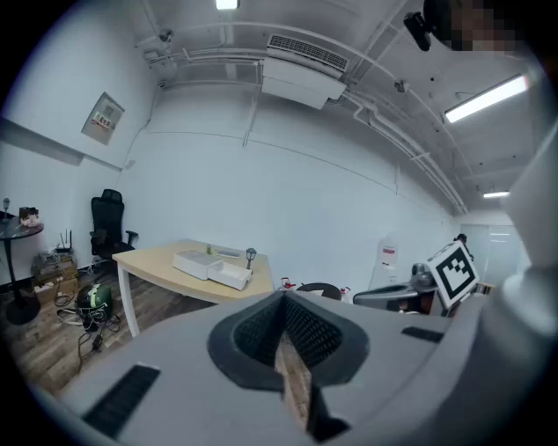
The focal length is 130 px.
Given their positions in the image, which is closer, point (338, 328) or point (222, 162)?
point (338, 328)

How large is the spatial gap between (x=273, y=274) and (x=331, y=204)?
1192mm

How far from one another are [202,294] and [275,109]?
2331 millimetres

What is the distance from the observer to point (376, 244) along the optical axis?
180.3 cm

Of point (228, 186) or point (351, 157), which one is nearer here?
point (228, 186)

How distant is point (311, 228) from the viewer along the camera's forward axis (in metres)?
1.65

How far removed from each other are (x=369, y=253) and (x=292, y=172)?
65.50 inches

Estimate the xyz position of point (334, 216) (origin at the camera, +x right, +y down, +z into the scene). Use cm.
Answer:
(75.4, -8.4, 170.2)

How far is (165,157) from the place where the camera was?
139.8cm

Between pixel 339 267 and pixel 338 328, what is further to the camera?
pixel 339 267

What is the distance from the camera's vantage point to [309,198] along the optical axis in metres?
1.66

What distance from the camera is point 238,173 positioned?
1.54m

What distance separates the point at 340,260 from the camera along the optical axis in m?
1.71

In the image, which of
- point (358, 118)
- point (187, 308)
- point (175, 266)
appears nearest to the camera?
point (175, 266)

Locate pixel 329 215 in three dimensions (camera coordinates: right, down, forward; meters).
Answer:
(0.673, -0.106, 1.692)

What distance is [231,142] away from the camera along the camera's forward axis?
1.53 meters

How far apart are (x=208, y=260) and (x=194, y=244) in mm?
688

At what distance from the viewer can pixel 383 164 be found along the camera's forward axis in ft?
6.13

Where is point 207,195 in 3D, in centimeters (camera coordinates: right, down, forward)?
(-87.3, -33.3, 148.7)

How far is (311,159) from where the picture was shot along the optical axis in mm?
1673

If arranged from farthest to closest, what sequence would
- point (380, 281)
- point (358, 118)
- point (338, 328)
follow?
point (380, 281)
point (358, 118)
point (338, 328)

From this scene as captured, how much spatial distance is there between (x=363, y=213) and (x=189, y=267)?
2.12m

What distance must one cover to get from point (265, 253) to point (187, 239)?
0.94 m
